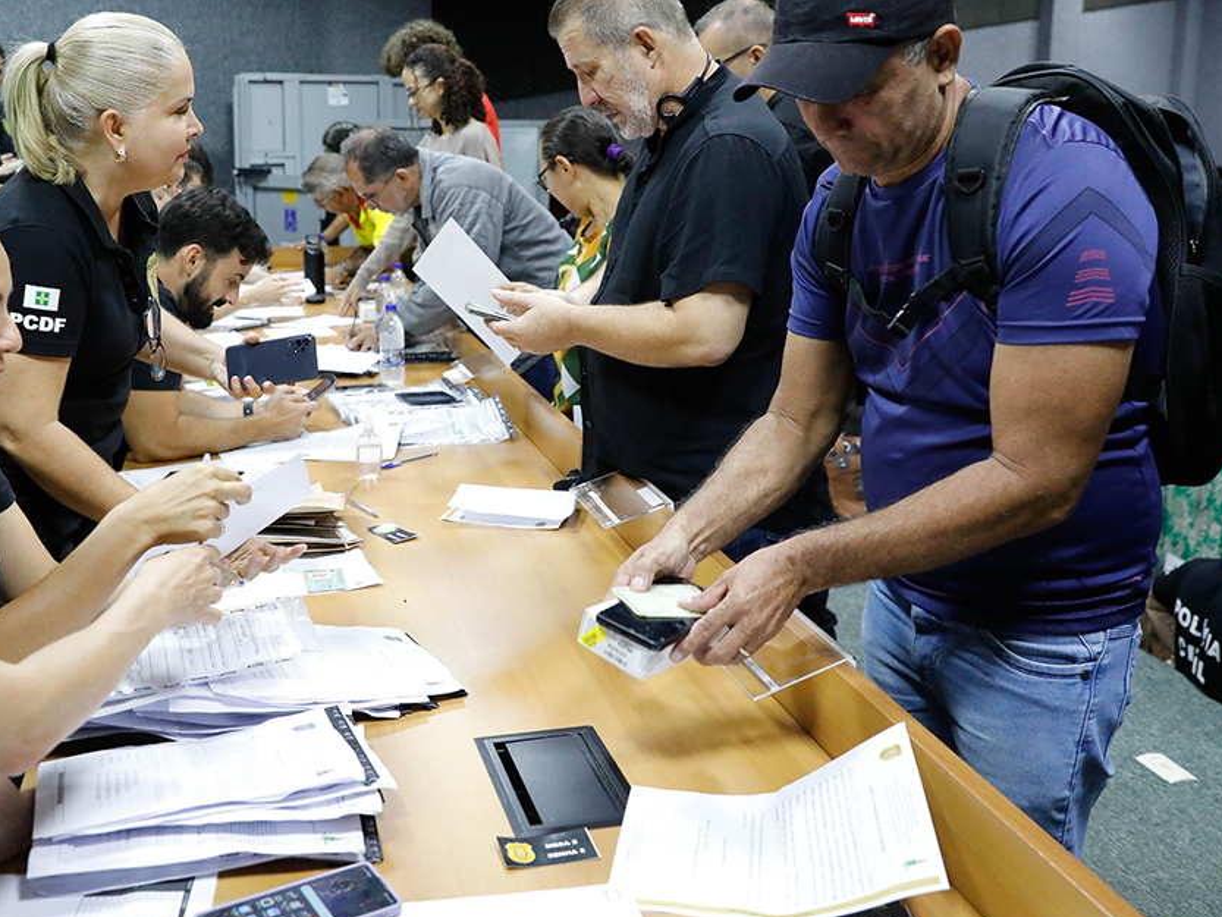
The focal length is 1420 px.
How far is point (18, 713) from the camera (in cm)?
108.0
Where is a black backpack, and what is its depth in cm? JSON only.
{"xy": [1180, 261], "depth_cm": 133.7}
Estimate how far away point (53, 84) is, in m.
1.809
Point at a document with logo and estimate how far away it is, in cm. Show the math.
Position in the image: (787, 842)
Edge pixels: (613, 870), (929, 820)
Apparent size = √((929 - 613)² + (870 - 820)²) = 320 px
Actual size ≈ 26.9 cm
Depth = focal length · actual size / apparent size = 1420 · 26.9 / 320 = 119.4 cm
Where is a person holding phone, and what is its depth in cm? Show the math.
Position in the image: (88, 257)
Edge pixels: (57, 553), (109, 13)
Apparent size = √((109 - 57)² + (553 - 13)²) = 542 px
Actual size ≈ 68.9 cm
Depth = focal length · actual size / apparent size = 1420 · 68.9 / 542 = 180.5 cm
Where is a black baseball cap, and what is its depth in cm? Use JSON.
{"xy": [853, 9], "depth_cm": 134.3}
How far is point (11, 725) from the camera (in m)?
1.074
